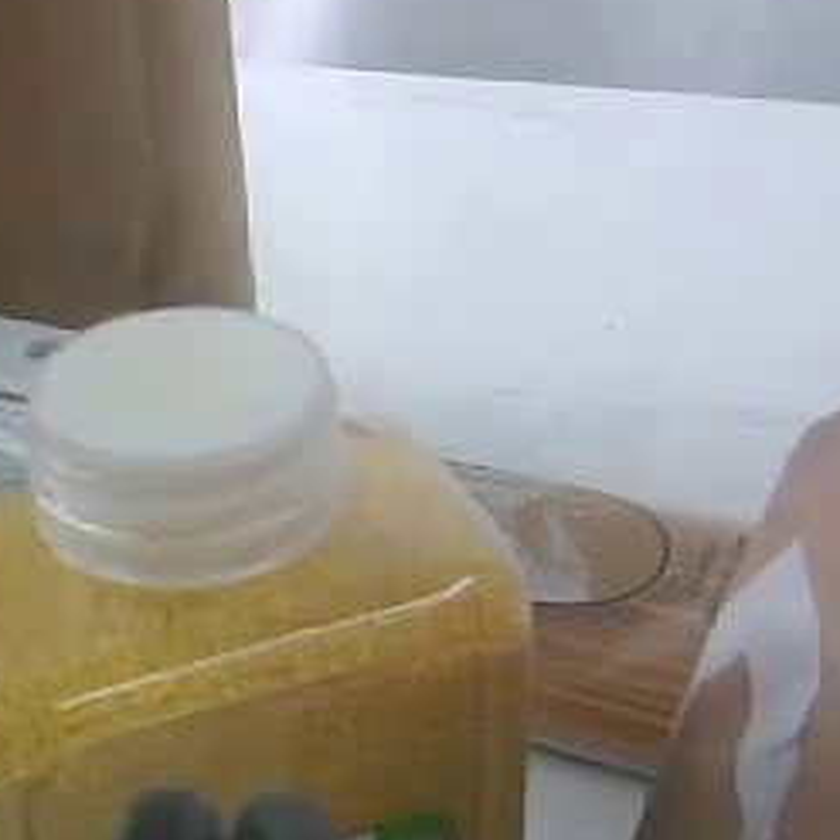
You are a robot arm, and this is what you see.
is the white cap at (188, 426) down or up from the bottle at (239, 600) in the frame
Up.
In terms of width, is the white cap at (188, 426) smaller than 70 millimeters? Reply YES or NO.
YES.
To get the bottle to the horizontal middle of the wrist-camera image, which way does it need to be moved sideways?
Right.
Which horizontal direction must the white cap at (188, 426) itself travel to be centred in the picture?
Right.
